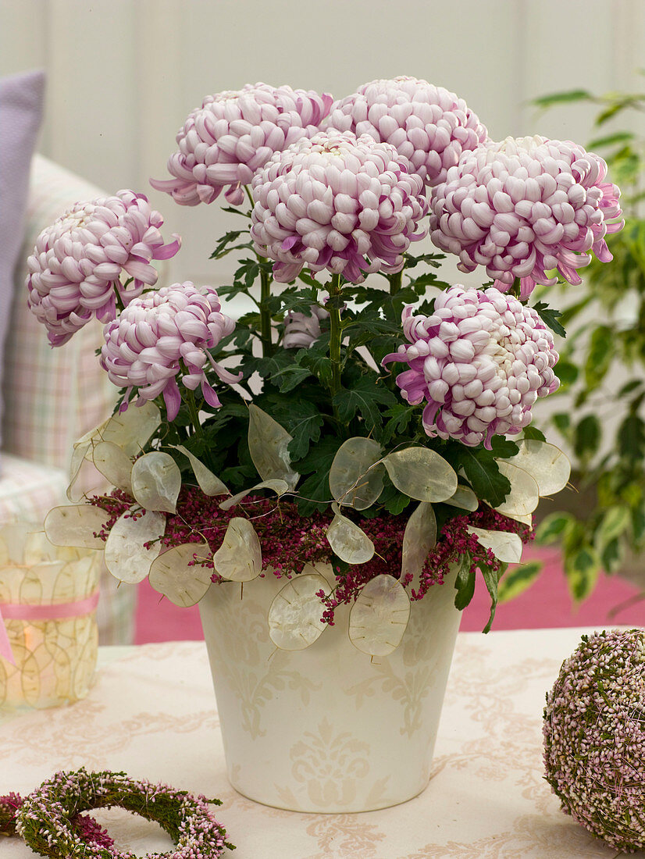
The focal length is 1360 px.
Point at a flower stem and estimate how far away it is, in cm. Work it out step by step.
Location: (334, 333)
Edges: (334, 274), (335, 393)
Apparent span = sqrt((335 - 334)^2 + (393 - 274)^2) = 119 px
Real span ≈ 7.6 cm
Depth = focal length * real span / apparent span = 1360 * 7.6 / 119 = 86.9 cm
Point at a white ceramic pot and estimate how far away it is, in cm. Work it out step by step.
Location: (326, 702)
Edges: (215, 679), (436, 728)
Apparent span = sqrt((436 - 215)^2 + (728 - 679)^2) = 226 px
Real span ≈ 15.4 cm
Depth = focal length * real span / apparent span = 1360 * 15.4 / 226 = 92.7 cm
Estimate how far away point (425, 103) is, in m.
0.875
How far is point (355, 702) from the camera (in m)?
0.910
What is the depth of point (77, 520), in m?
0.948
